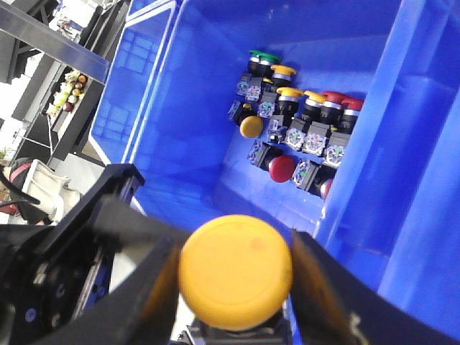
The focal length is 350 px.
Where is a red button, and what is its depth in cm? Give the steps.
Location: (282, 168)
Endpoints: (282, 155), (282, 182)
Size in pixels = 182 - 155 = 27 px
Physical size ≈ 3.5 cm
Distance = focal length * physical size / size in pixels = 350 * 3.5 / 27 = 45.4 cm
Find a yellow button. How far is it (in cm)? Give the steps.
Location: (235, 264)
Endpoints: (235, 215), (235, 330)
Size in pixels = 330 - 215 = 115 px
Physical size ≈ 3.1 cm
Distance = focal length * physical size / size in pixels = 350 * 3.1 / 115 = 9.4 cm
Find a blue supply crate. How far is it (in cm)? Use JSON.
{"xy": [389, 53], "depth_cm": 18.9}
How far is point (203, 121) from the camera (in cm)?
60.2
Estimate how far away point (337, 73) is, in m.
0.438
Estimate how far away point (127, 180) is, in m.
0.206
